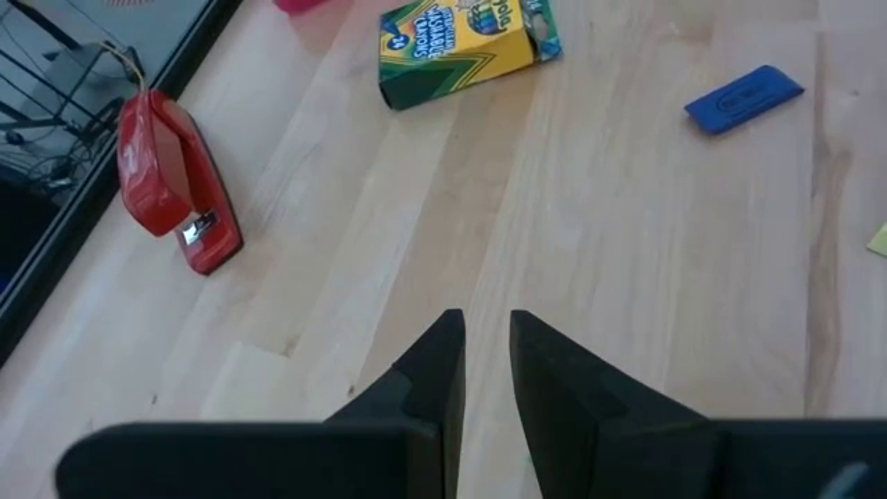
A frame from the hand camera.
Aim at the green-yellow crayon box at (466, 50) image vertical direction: up
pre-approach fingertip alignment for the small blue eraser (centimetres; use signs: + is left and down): (-13.5, -5.2)
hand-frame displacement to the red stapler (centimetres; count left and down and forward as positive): (18.3, -0.2, 18.4)
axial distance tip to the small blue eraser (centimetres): 13.4
